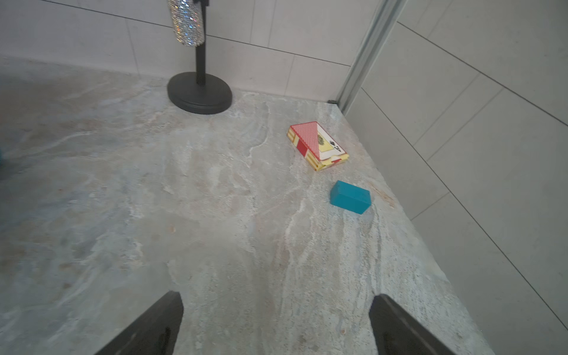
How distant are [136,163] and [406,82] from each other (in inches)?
18.34

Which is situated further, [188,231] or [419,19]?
[419,19]

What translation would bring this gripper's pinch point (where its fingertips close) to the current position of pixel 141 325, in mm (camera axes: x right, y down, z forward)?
(-49, -3, -25)

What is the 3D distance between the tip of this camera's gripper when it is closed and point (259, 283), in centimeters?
12.3

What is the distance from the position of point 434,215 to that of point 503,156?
109 millimetres

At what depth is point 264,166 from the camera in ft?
1.040

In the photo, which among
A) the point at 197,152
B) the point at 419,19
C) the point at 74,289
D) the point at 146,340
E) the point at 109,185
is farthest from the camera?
the point at 419,19

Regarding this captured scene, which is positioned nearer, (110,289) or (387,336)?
(387,336)

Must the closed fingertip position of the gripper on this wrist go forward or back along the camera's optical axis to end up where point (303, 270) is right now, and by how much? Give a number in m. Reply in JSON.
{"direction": "forward", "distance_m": 0.133}

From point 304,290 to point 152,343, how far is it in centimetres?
16.8

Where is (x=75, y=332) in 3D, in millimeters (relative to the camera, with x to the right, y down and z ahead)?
(-156, 107, 152)

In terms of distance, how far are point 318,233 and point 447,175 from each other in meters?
0.220

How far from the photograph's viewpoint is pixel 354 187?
0.300 m

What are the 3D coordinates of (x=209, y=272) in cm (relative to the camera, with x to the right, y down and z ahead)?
(-7.0, 8.5, 20.0)

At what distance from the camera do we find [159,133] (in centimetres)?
30.5

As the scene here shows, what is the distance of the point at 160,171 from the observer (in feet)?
0.867

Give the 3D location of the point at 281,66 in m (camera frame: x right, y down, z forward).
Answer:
(0.007, -0.242, 0.444)

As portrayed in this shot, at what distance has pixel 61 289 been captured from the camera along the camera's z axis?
16.5cm

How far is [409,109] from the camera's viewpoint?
0.365 metres

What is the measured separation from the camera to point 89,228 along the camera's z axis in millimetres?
200

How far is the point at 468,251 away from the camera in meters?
0.269

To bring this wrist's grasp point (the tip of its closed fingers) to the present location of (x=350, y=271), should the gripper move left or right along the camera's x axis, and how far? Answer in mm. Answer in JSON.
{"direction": "right", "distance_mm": 88}

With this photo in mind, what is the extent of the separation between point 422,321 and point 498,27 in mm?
347

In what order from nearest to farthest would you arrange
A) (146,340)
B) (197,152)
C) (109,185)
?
1. (146,340)
2. (109,185)
3. (197,152)

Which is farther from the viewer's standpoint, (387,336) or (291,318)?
(291,318)

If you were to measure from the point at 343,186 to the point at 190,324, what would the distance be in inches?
9.42

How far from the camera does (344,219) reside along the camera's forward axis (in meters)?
0.291
